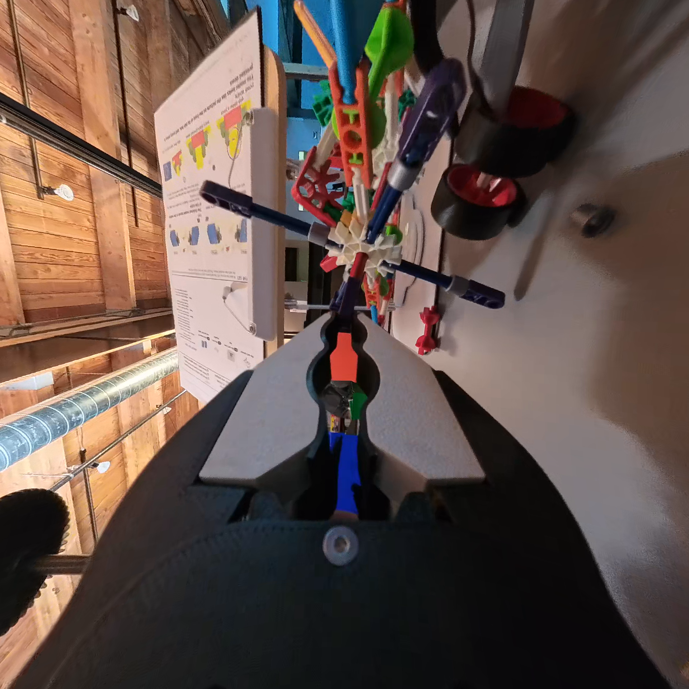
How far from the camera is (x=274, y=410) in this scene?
0.080 m

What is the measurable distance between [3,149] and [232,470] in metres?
3.638

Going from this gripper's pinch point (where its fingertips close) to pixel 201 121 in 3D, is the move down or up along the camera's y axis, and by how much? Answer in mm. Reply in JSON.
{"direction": "up", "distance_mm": 249}

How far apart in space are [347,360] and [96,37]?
4.179 metres

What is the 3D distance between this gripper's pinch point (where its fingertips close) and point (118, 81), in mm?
4834

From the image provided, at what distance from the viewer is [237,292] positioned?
1.140 ft

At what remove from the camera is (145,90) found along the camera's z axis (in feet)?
12.365

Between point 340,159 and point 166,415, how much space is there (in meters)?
5.318

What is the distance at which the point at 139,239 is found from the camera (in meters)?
3.748

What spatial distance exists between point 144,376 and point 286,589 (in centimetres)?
322.5

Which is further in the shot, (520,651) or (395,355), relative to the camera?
(395,355)

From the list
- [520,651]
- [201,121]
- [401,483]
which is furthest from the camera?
[201,121]

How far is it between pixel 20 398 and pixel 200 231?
9.172 feet

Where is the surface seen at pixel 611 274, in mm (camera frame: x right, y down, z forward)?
(95, -25, 103)

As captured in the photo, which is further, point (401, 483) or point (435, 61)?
point (435, 61)

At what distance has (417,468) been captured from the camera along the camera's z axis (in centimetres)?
6.5

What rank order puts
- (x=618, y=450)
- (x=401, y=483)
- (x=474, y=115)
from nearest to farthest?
(x=401, y=483) → (x=618, y=450) → (x=474, y=115)

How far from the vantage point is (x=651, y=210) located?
91mm

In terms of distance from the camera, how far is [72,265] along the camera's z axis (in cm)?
278.5

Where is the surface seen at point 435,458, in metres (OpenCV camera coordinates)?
(0.021, 0.027, 0.068)

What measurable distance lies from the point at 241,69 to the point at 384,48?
0.287 metres

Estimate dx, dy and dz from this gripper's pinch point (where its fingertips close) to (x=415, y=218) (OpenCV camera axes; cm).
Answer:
(7.9, -12.6, 17.1)

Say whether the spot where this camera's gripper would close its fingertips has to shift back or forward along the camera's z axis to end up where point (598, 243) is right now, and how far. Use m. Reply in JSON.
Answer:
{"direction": "back", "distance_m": 0.043}

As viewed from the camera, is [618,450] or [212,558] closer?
[212,558]

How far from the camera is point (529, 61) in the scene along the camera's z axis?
0.151 metres

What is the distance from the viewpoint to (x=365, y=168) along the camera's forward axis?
0.100m

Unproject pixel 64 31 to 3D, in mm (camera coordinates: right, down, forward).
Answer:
(-2540, -2840, 2622)
